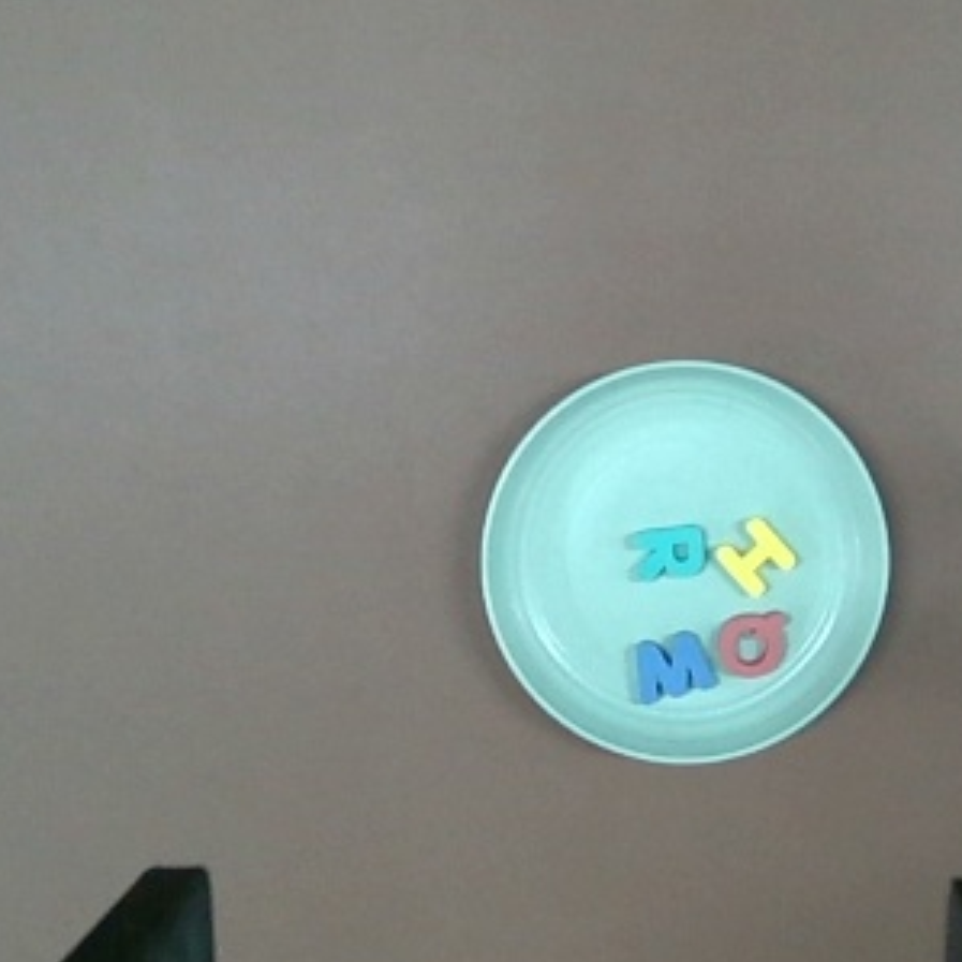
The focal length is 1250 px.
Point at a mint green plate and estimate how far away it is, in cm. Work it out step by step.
Position in the image: (696, 448)
Endpoints: (484, 561), (886, 561)
Span in the image = 886 − 484 = 402 px
Real span ≈ 19.8 cm
Distance from the camera = focal length × real span ÷ span in the image = 1250 × 19.8 ÷ 402 = 61.6 cm
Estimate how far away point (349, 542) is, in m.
0.630
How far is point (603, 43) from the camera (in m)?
0.613
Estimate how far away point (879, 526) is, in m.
0.609
